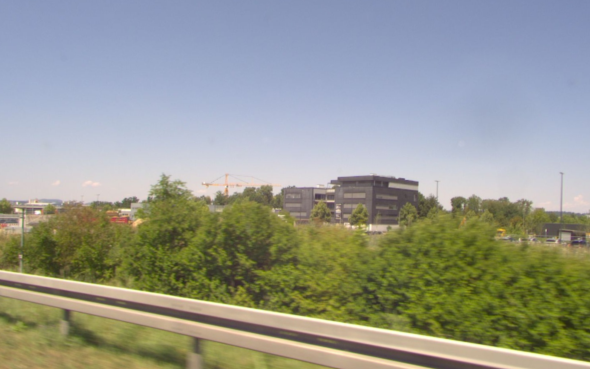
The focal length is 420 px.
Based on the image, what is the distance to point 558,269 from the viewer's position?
11451mm

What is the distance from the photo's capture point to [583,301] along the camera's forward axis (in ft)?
34.2

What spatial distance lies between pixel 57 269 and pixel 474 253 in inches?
864

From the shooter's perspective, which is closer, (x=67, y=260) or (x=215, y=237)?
(x=215, y=237)

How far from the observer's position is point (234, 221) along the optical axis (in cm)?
1635

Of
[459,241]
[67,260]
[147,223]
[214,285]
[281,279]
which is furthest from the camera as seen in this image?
[67,260]

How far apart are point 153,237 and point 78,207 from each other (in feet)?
25.8

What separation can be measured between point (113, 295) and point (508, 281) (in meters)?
18.3

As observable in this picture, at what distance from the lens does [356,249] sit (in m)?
15.2

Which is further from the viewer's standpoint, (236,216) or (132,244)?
(132,244)

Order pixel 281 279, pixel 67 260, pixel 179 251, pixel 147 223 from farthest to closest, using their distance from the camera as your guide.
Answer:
pixel 67 260
pixel 147 223
pixel 179 251
pixel 281 279

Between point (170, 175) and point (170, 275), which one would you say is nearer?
point (170, 275)

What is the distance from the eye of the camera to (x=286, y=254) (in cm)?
1623

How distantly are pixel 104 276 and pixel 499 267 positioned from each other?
20943 millimetres

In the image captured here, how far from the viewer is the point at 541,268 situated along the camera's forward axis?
36.8ft

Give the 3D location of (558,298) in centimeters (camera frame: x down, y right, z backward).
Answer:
(319, 768, -1187)

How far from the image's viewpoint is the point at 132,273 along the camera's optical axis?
20513 mm

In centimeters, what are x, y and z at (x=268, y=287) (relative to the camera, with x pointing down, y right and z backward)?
(383, -102, -1598)

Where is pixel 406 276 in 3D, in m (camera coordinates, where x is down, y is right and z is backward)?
(2.84, 3.59, -13.23)

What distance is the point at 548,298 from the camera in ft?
36.8

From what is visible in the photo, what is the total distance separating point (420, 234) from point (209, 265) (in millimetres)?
8887

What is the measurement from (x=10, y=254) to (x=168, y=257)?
423 inches

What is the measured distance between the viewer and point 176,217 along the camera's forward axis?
19.2 m
